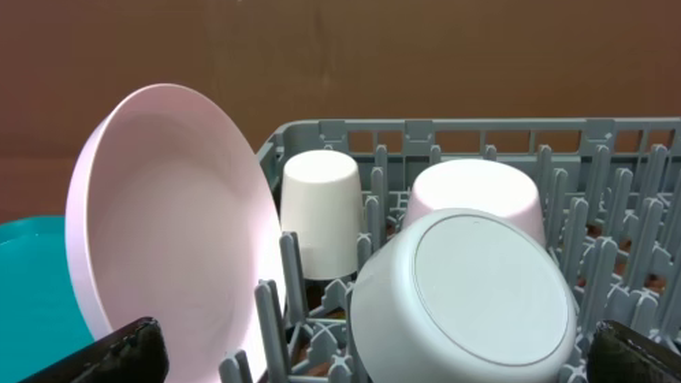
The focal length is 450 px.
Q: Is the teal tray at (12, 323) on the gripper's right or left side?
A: left
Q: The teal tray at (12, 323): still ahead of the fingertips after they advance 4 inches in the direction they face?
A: yes
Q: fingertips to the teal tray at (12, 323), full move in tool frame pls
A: left by 11.7 inches, down by 7.3 inches, forward by 8.0 inches
